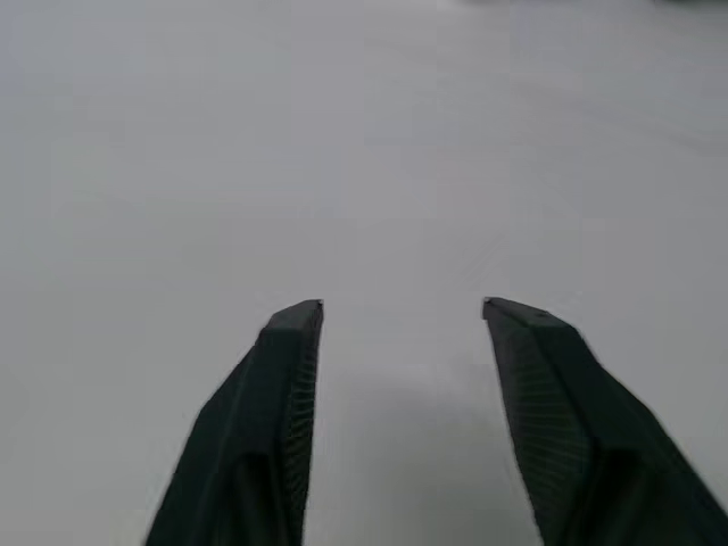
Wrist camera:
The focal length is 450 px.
Q: distance between the point at (516, 324) and the point at (669, 470), in inches? Leave out the unit.
1.2
distance the point at (573, 414) and the point at (287, 490)
[inches] Leave out the unit.
1.6
Tell me if the point at (669, 470) is nearer to the camera than 5.4 in.
yes
Quick check: how far is the point at (576, 505) from the point at (551, 319), in inches? Leave out the unit.
1.2
Camera-to-point at (542, 453) range, in inches? Leave out the unit.
2.8
i need the depth for the point at (516, 324)
[inches] Leave out the unit.
3.2
